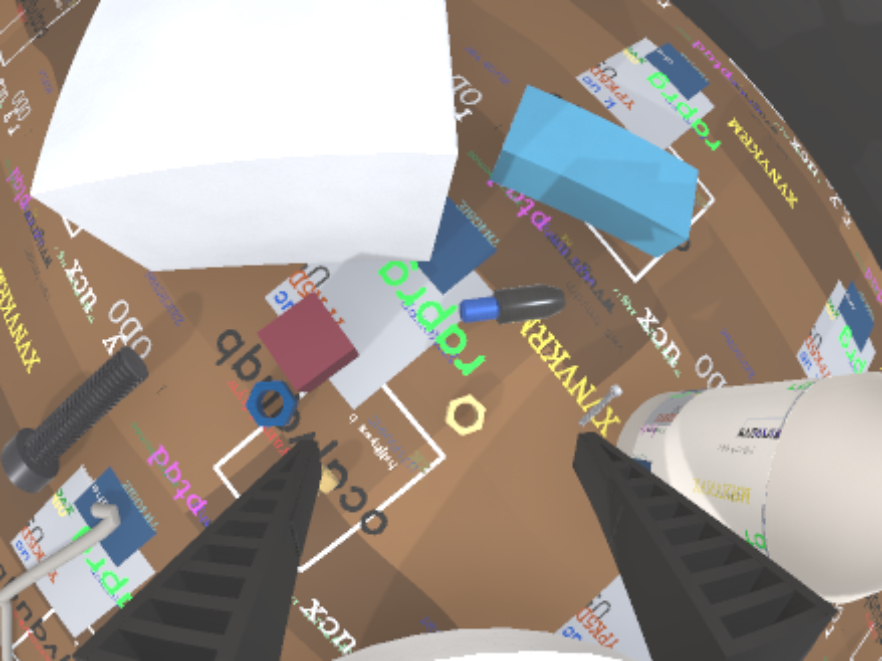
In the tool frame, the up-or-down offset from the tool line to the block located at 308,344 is 2.5 cm up.
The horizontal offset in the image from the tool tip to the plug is 2.6 cm to the right.
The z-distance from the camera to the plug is 16.4 cm.
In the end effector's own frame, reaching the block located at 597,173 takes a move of 5.9 cm to the right, 8.1 cm up and 6.0 cm forward.
